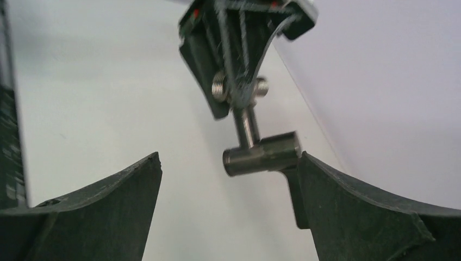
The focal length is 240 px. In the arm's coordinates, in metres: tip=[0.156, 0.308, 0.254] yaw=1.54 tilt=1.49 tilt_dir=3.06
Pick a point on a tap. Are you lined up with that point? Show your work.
Tap: at (264, 154)
Where the gripper would land, going straight down: (137, 226)
Gap right in the image ≈ 0.040 m
Gap up in the image ≈ 0.020 m
Image right, in the arm's axes = (cos(yaw), sin(yaw)) = (cos(1.54), sin(1.54)) = (0.031, 1.000)
Image up, in the arm's axes = (-sin(yaw), cos(yaw)) = (-1.000, 0.031)
Move = gap right · image right + gap up · image up = 0.040 · (0.031, 1.000) + 0.020 · (-1.000, 0.031) = (-0.019, 0.041) m
Target = tip + move = (0.156, 0.308) + (-0.019, 0.041) = (0.137, 0.349) m
Length of the move = √((-0.019)² + 0.041²) = 0.045 m
Lined up (within 0.02 m)? 0.045 ≥ 0.02, so no
